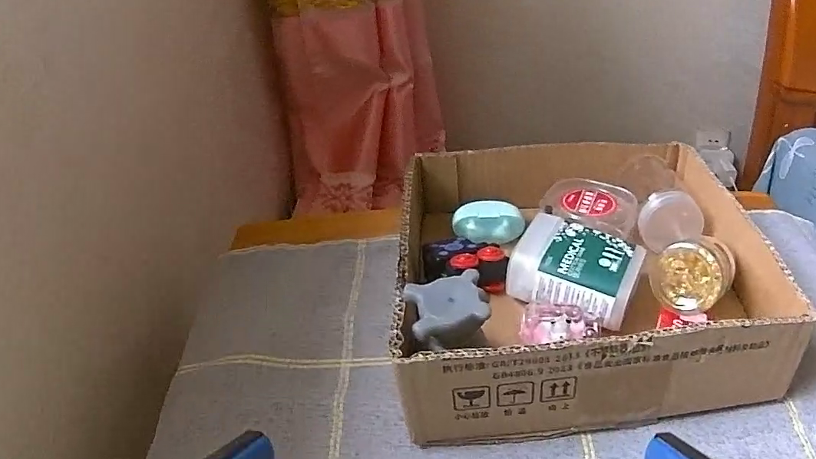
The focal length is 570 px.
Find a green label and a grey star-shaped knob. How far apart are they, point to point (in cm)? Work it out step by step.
Green label: pixel (574, 267), depth ≈ 36.9 cm
Grey star-shaped knob: pixel (447, 317), depth ≈ 30.6 cm
Offset across the image ≈ 8.7 cm
Depth offset = 36.9 - 30.6 = 6.3 cm
Straight-line distance = sqrt(offset across the image^2 + depth offset^2) = sqrt(8.7^2 + 6.3^2) = 10.7 cm
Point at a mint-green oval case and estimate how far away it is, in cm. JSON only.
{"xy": [487, 221], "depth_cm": 46.2}
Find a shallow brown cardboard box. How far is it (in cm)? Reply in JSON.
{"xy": [609, 382], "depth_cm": 31.2}
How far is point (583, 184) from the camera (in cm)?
46.6
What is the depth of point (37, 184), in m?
0.311
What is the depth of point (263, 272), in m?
0.480
